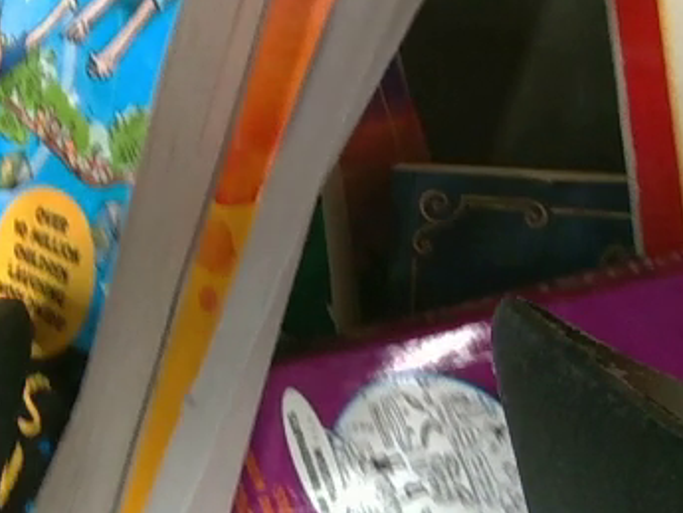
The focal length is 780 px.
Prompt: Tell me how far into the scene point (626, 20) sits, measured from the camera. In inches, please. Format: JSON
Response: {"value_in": 7.1}

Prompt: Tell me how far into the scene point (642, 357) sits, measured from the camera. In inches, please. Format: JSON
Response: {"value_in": 7.1}

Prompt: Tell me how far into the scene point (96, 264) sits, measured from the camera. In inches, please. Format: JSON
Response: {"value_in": 5.4}

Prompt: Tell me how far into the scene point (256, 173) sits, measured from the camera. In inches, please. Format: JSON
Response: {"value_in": 5.7}

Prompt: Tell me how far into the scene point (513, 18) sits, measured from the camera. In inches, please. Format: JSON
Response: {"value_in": 9.1}

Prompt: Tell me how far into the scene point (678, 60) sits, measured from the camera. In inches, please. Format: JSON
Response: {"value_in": 7.0}

